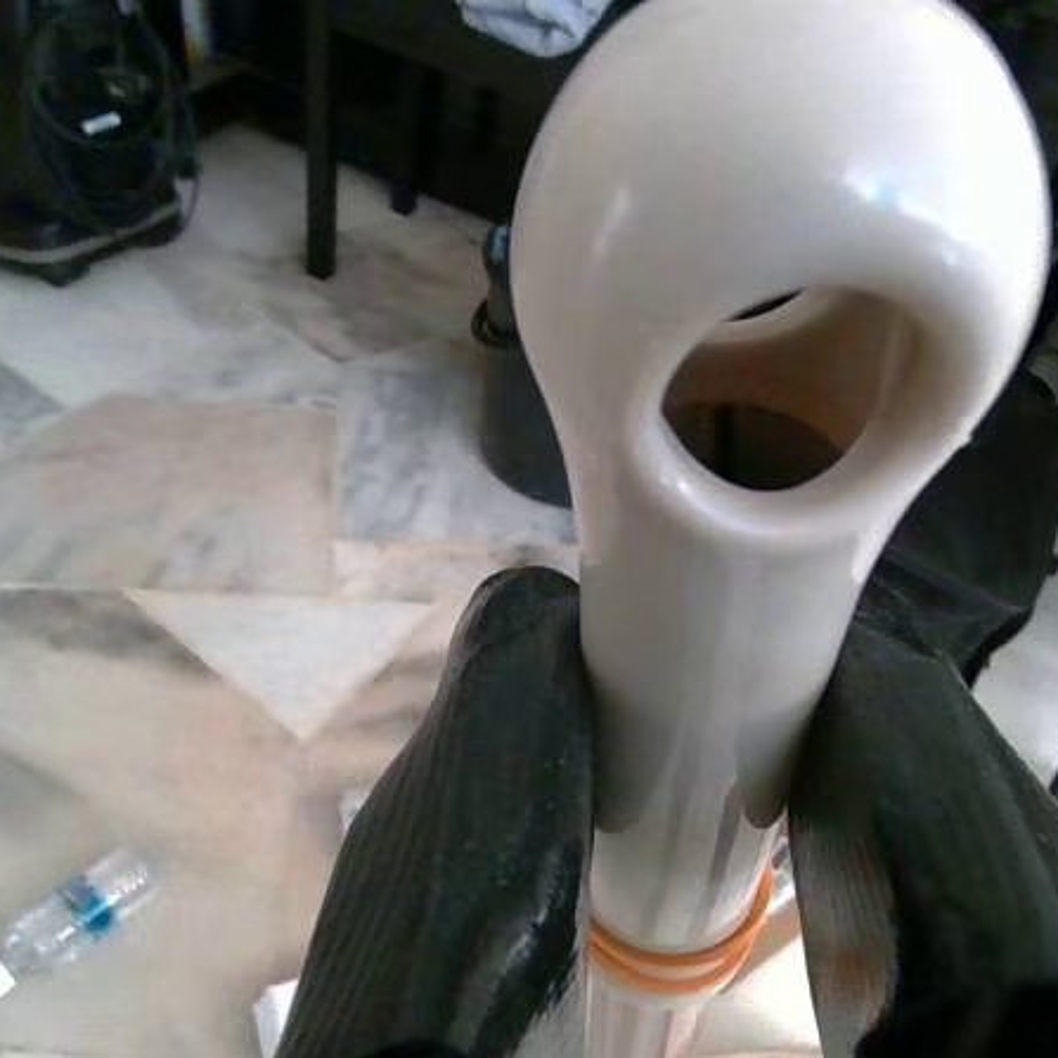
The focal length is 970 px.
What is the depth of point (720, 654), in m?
0.070
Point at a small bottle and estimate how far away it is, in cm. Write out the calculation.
Position in the image: (69, 912)
Endpoints: (45, 900), (80, 948)
Apparent size = √((80 - 45)² + (948 - 900)²) = 59 px
True size ≈ 4.4 cm
Distance = focal length · true size / apparent size = 970 · 4.4 / 59 = 72.3 cm
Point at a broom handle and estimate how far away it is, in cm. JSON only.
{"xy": [779, 358], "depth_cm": 6.8}
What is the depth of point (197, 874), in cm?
77.2
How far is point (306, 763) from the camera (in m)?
0.857
